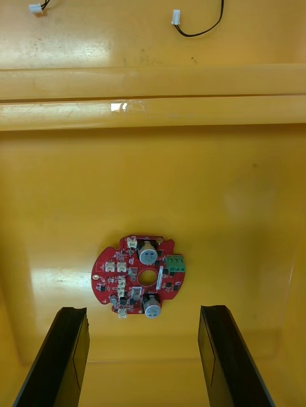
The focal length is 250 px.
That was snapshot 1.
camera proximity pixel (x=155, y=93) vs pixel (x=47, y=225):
Pixel (x=155, y=93)
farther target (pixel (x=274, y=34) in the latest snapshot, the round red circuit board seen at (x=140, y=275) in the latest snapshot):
The round red circuit board seen at (x=140, y=275) in the latest snapshot
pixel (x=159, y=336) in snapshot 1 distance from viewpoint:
28.0 cm
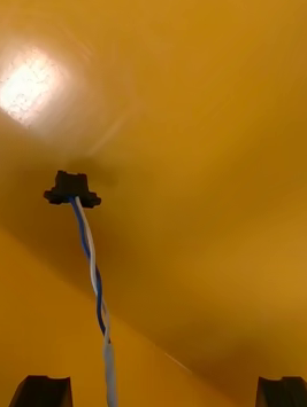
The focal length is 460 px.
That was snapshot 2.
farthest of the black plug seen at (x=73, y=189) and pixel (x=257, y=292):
Pixel (x=257, y=292)
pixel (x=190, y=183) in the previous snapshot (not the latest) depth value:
22.1 cm
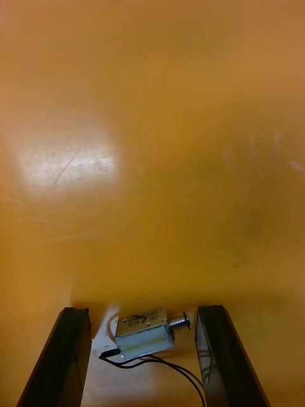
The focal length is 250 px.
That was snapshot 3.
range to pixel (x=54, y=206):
9.7 cm
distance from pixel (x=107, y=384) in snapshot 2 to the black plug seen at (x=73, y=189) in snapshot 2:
6.2 cm
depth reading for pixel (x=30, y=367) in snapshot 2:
13.2 cm
